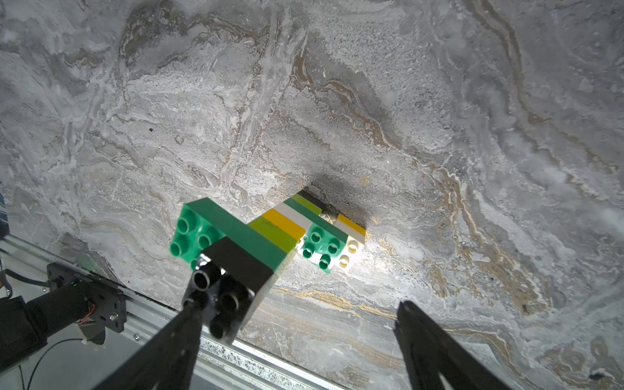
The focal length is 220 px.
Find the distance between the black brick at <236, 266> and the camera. 11.3 centimeters
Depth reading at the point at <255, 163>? 25.6 centimeters
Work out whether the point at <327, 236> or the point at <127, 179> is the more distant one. the point at <127, 179>
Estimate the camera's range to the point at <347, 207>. 23.2 centimeters
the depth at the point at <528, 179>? 18.2 centimeters
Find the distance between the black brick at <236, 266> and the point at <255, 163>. 15.9 centimeters
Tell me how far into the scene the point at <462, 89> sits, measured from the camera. 18.6 centimeters
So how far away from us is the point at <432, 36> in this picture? 18.7 centimeters
